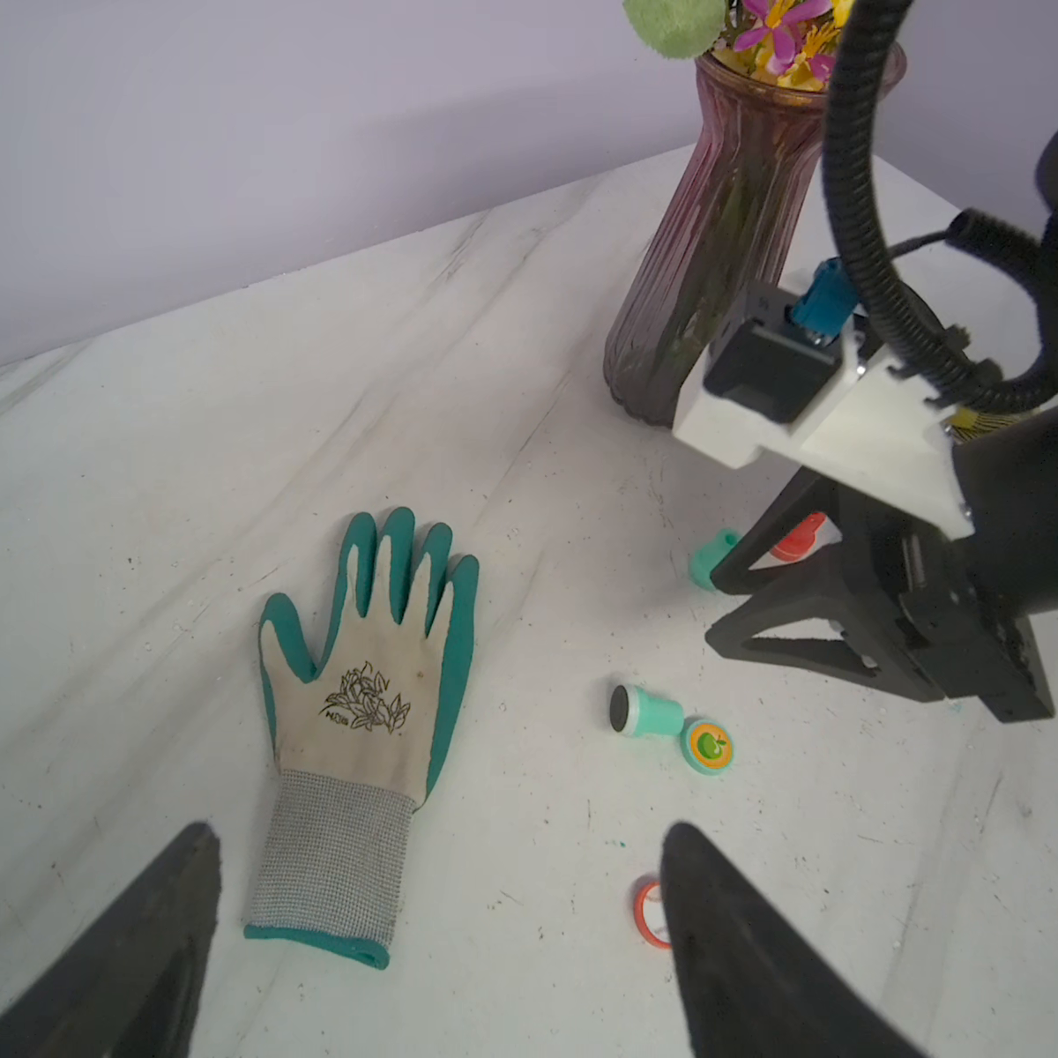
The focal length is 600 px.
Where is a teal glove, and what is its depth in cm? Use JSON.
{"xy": [359, 714], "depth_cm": 33.1}
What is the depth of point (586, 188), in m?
0.605
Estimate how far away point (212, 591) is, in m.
0.378
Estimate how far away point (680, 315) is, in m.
0.379
